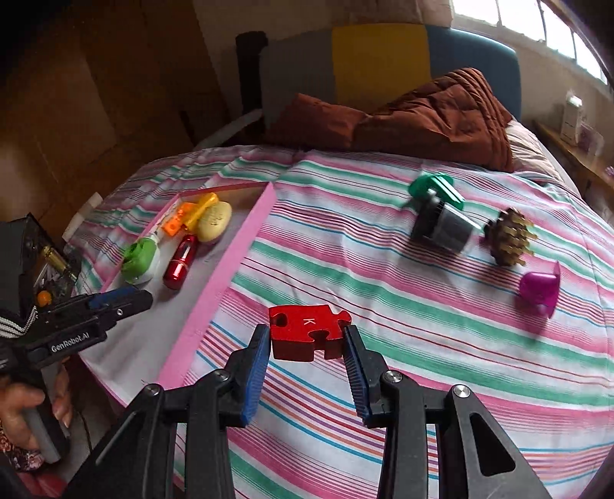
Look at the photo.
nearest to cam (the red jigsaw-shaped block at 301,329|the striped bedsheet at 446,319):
red jigsaw-shaped block
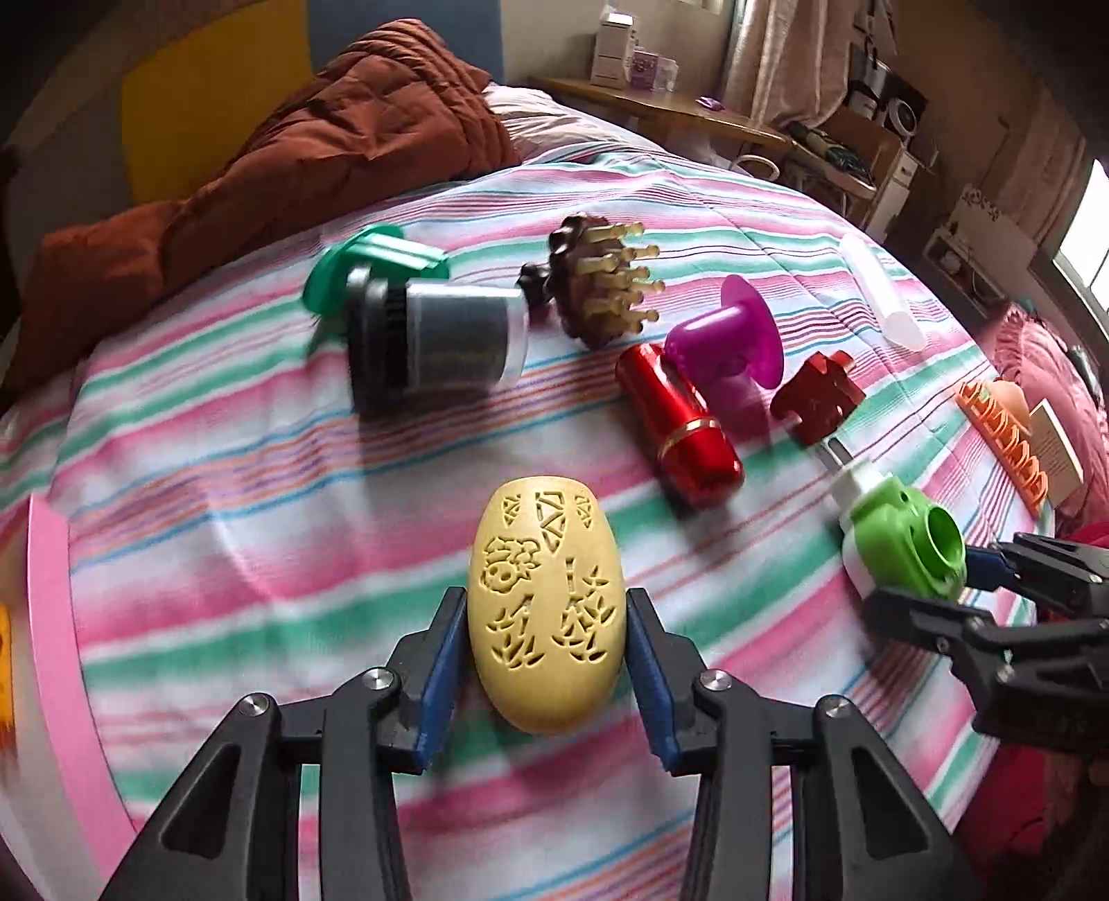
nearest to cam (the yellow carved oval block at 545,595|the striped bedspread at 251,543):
yellow carved oval block
